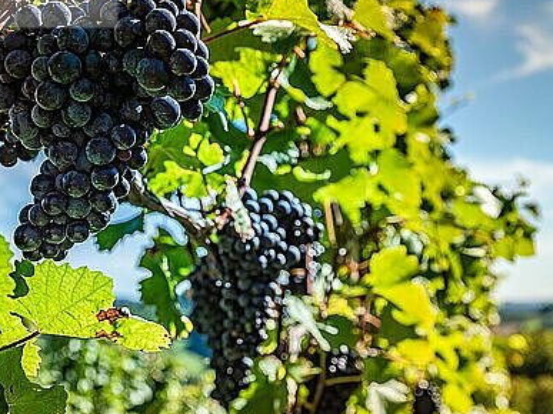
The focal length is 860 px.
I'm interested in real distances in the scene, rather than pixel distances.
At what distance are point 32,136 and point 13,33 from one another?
0.20ft

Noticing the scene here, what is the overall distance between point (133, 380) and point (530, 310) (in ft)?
112

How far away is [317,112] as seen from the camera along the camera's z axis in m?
1.13

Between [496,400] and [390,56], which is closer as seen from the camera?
[390,56]

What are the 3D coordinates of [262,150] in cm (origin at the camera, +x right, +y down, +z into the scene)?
(-2, -7, 106)

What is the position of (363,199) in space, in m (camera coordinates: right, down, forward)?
(0.12, -0.01, 1.21)

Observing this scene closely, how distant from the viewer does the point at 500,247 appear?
165 centimetres

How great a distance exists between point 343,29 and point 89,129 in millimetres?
260

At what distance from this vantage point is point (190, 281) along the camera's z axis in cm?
105

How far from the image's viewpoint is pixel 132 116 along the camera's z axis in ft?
1.71

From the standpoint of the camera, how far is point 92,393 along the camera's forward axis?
13.9ft

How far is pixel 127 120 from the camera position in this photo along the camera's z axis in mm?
522

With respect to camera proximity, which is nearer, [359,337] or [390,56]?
[390,56]

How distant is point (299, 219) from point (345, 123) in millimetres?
275

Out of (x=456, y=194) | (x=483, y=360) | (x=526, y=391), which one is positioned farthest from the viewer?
(x=526, y=391)

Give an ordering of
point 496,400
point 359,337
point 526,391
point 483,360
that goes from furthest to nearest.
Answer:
point 526,391 → point 496,400 → point 483,360 → point 359,337

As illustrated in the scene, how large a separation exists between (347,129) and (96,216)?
0.73m

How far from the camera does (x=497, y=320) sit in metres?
3.28

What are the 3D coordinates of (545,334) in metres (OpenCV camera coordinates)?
(5.80, 2.77, 18.27)

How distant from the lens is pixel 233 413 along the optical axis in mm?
1160

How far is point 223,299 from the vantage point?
97 centimetres

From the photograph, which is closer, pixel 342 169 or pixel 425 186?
pixel 342 169

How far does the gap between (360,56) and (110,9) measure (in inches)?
24.3
